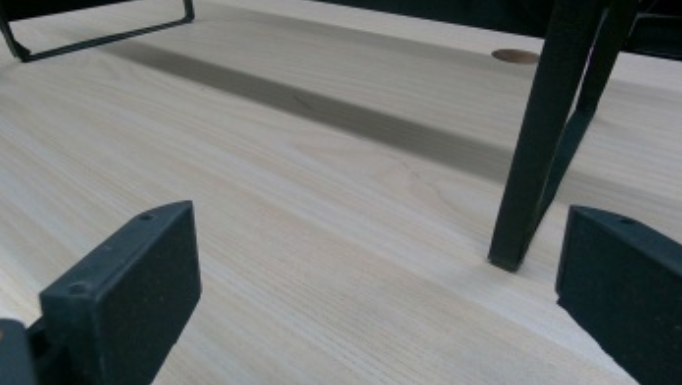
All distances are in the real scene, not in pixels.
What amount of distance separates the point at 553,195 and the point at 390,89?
0.107 m

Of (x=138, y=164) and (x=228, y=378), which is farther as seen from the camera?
(x=138, y=164)

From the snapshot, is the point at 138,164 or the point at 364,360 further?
the point at 138,164

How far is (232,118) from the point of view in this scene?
0.188 meters

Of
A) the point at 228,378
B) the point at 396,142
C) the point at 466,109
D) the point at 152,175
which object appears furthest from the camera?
the point at 466,109

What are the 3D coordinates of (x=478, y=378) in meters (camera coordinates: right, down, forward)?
(0.027, 0.037, 0.084)

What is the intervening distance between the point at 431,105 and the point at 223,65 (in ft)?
0.415

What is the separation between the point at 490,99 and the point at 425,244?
0.384 feet

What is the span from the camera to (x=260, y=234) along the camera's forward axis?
0.396 ft

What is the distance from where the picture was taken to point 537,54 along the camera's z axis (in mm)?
273

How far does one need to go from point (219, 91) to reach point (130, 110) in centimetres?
4.3

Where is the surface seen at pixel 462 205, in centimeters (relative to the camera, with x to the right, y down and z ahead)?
(3.8, 0.4, 13.3)

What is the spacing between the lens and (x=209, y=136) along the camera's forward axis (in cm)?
17.3

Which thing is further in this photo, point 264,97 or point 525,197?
point 264,97

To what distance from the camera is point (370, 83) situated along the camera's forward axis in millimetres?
223

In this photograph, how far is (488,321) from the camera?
3.75 inches

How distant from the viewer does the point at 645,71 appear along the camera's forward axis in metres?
0.242

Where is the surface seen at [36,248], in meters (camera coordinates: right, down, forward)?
(-0.084, 0.015, 0.116)

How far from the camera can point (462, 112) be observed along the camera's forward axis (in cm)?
19.2

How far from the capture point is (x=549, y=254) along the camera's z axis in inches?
4.48

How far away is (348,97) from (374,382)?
0.150 meters

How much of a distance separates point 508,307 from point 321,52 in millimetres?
216

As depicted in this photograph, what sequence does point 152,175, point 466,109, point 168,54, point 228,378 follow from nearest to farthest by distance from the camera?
point 228,378 < point 152,175 < point 466,109 < point 168,54
